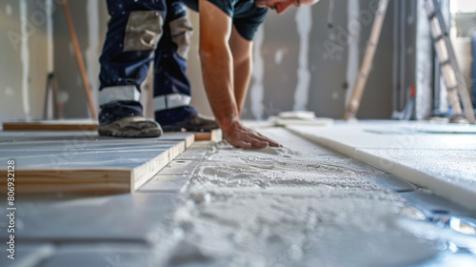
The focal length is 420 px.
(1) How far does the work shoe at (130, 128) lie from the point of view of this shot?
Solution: 157 cm
